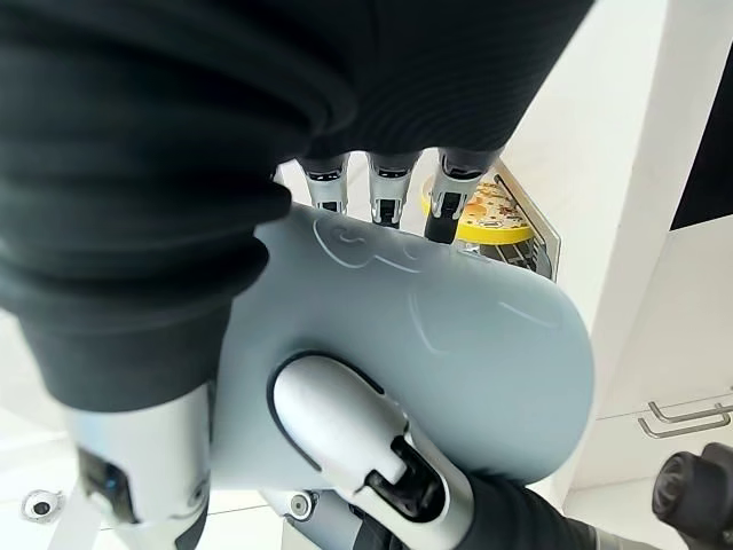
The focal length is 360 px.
The camera sees the spot at 564,368 at a depth of 113 millimetres.
Seen from the camera, of the spot at 552,321 and the spot at 660,116 the further one is the spot at 660,116.
The photo places the spot at 291,241 at a depth of 102 millimetres.
As far as I can tell, the spot at 530,343 is 113 millimetres from the camera.
The actual distance between the spot at 564,368 and the spot at 552,321 is close to 15 millimetres.
In camera coordinates, the spot at 623,444 has a depth of 748 millimetres.
From the viewpoint of this photo, the spot at 266,409 is 97 millimetres away.
